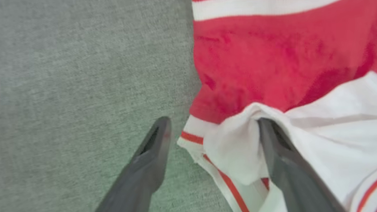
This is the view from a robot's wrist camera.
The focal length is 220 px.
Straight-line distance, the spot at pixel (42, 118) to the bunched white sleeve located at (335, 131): 21 cm.
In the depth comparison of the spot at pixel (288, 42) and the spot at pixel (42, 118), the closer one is the spot at pixel (288, 42).
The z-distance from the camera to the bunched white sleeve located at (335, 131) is 14 cm.
